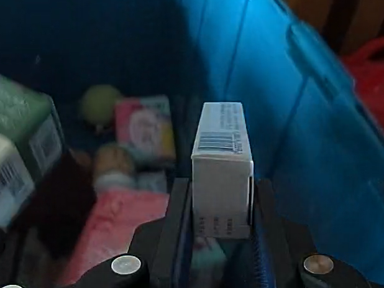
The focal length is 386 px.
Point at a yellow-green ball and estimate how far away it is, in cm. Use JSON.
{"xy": [100, 101], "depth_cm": 50.5}
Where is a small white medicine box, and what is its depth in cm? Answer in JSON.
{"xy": [221, 163], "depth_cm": 10.4}
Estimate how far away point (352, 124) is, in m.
0.176
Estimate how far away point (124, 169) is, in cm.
39.4
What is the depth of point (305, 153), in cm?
21.4
